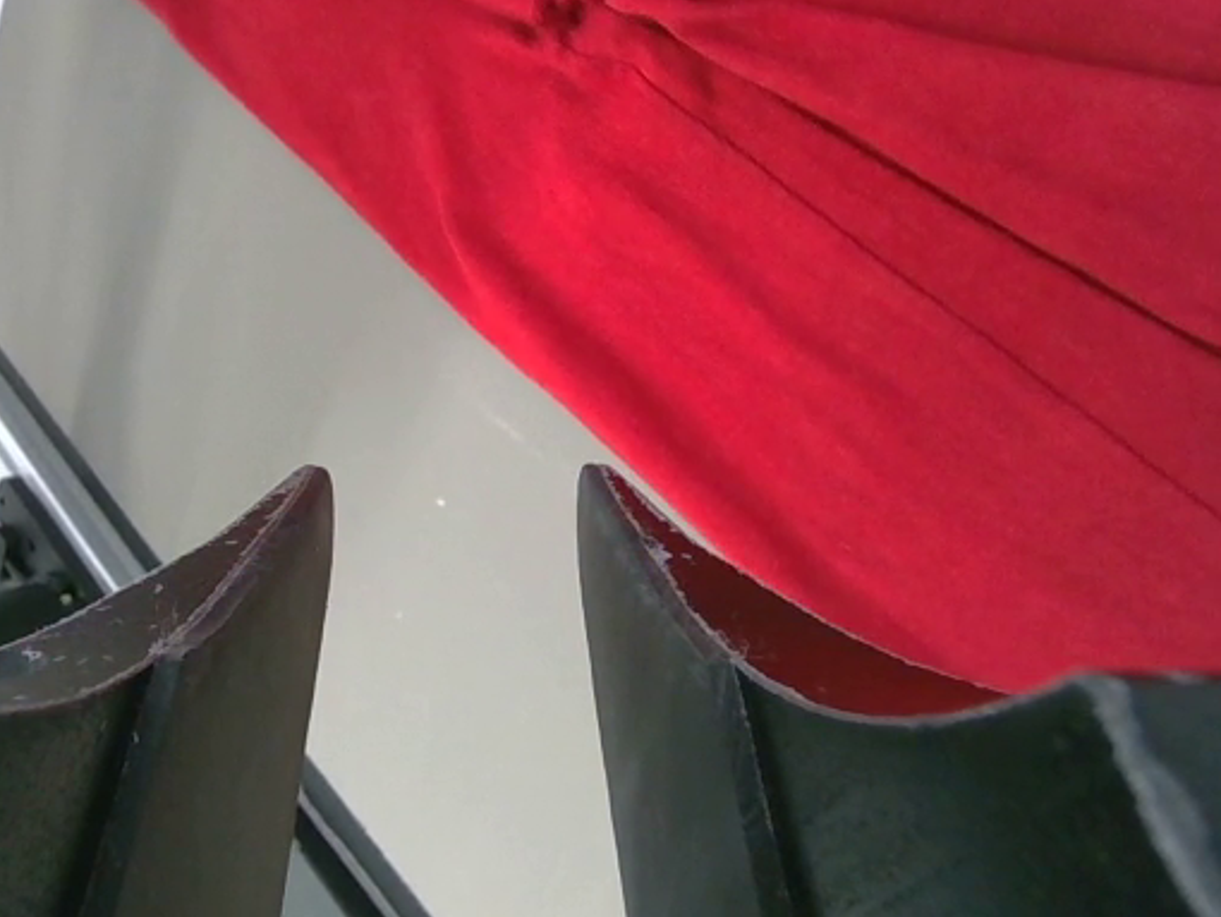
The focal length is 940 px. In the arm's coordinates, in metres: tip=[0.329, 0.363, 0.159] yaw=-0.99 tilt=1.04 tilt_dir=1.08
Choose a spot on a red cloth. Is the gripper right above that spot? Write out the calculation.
Red cloth: at (798, 108)
Going straight down, the gripper lands at: (769, 428)
Gap right in the image ≈ 0.009 m
Gap up in the image ≈ 0.085 m
Image right, in the arm's axes = (cos(yaw), sin(yaw)) = (cos(-0.99), sin(-0.99)) = (0.549, -0.836)
Image up, in the arm's axes = (-sin(yaw), cos(yaw)) = (0.836, 0.549)
Move = gap right × image right + gap up × image up = 0.009 × (0.549, -0.836) + 0.085 × (0.836, 0.549) = (0.076, 0.039) m
Target = tip + move = (0.329, 0.363) + (0.076, 0.039) = (0.405, 0.402) m
Distance to move = √(0.076² + 0.039²) = 0.085 m
Lined up (within 0.02 m)? 0.085 ≥ 0.02, so no
